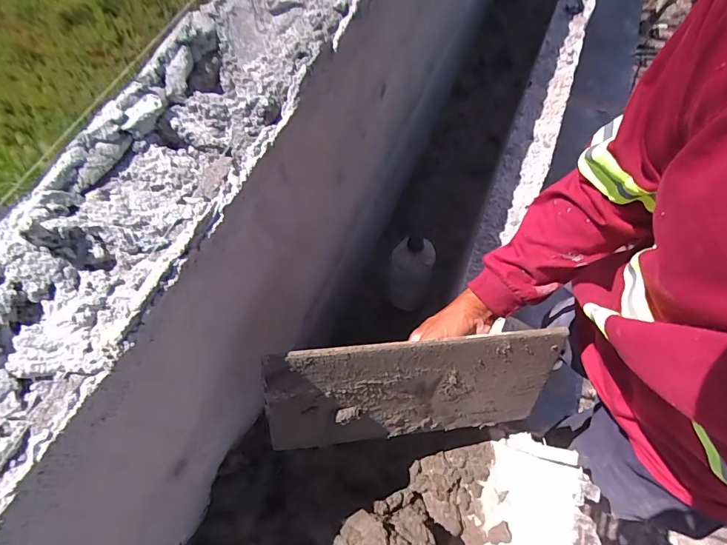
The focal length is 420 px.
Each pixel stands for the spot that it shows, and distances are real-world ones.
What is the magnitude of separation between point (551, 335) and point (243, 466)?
1.394 ft

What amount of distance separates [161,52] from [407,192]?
0.824 m

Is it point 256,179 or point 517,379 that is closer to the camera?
point 256,179

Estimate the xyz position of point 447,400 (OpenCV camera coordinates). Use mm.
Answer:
(103, 154, 499)

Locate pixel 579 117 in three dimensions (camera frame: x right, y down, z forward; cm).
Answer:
(101.7, -72.8, 188.6)

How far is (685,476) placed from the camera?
43.9 cm

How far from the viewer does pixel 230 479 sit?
56.8cm

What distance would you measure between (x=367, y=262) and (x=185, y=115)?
0.646 metres

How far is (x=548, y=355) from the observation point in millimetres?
472

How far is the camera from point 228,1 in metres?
0.434

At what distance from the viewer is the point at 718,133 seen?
227 mm

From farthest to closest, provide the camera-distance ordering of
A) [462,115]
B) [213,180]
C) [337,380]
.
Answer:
[462,115]
[337,380]
[213,180]

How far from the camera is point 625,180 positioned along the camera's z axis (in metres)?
0.380

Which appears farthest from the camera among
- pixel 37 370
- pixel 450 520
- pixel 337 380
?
pixel 450 520

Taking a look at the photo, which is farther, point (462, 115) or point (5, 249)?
point (462, 115)

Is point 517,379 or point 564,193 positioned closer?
point 564,193

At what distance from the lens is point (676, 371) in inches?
9.95

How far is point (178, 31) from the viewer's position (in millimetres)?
405

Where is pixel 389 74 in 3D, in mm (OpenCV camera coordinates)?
(44, -317, 678)

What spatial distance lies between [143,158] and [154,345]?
0.159 meters

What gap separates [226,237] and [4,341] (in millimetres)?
157

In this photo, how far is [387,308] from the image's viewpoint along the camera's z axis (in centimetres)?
101.9

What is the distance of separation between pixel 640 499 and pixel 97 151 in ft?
2.391
